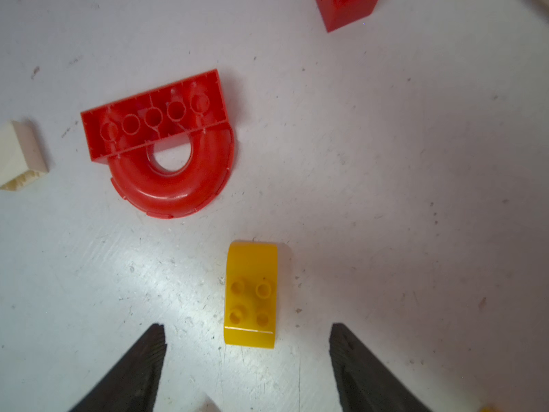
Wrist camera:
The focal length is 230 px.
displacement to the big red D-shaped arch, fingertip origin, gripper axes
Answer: left by 59 mm, up by 54 mm, forward by 93 mm
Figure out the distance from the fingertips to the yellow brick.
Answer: roughly 48 mm
